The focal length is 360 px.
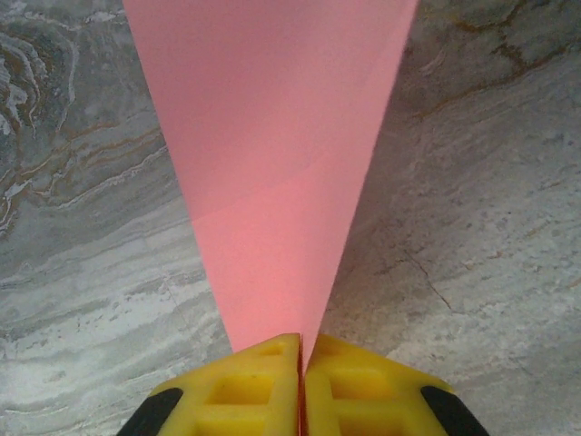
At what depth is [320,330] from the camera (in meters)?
0.104

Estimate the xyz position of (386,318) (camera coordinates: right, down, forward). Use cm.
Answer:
(2.6, 2.8, 10.1)

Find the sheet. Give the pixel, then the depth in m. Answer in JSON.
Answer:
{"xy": [277, 136], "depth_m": 0.105}

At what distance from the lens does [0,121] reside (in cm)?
12.4

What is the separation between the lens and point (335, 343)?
0.081 metres

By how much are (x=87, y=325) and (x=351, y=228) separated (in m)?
0.092

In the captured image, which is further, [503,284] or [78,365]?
[78,365]

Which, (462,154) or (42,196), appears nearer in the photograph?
(462,154)

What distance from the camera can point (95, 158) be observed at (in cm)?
11.8

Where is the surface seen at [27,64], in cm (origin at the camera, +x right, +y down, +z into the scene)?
(-9.3, -5.4, 12.3)

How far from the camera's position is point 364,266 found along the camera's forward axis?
4.04 inches

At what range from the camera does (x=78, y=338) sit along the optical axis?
117 millimetres

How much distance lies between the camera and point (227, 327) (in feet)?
0.356

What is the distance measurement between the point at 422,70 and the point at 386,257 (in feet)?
0.178

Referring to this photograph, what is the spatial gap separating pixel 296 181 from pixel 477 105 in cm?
5.5

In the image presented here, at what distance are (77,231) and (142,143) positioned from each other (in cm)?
3.7

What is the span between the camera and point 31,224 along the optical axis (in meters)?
0.121
